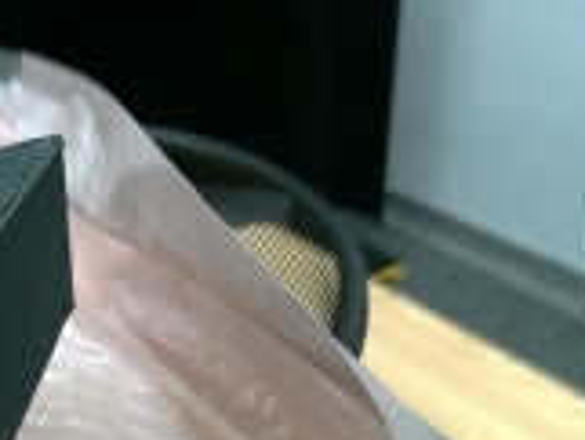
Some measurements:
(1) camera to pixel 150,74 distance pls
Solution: 1.7 metres
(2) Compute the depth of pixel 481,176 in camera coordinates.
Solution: 1.9 metres
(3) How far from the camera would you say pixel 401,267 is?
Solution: 2.0 metres
